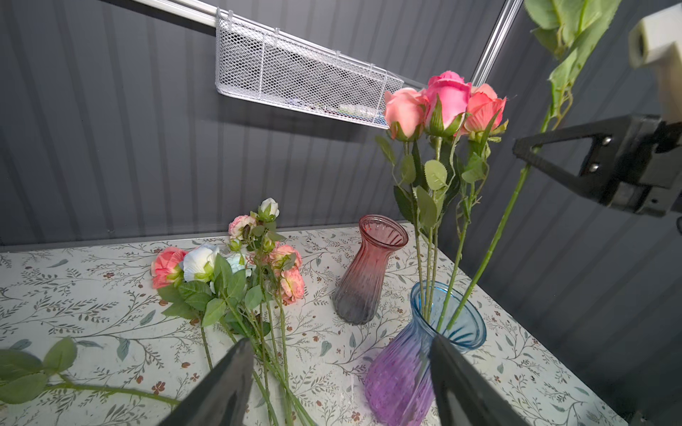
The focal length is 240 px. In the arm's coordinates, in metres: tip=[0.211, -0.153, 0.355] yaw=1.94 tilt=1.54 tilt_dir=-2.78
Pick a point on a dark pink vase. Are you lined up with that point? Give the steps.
Dark pink vase: at (368, 272)
Spot straight below the gripper: below the image
Offset right in the image ≈ 0.112 m
Offset up in the image ≈ 0.301 m
Image right, in the arm's axes = (cos(yaw), sin(yaw)) = (cos(1.94), sin(1.94)) = (-0.361, 0.933)
Image up, in the arm's axes = (-sin(yaw), cos(yaw)) = (-0.933, -0.361)
Move = offset right × image right + offset up × image up = 0.112 × (-0.361, 0.933) + 0.301 × (-0.933, -0.361) = (-0.321, -0.004) m
New position = tip + move = (0.211, -0.153) + (-0.321, -0.004) = (-0.110, -0.157) m
Length of the move = √((-0.321)² + (-0.004)²) = 0.321 m
Lined up (within 0.02 m)? 0.321 ≥ 0.02, so no
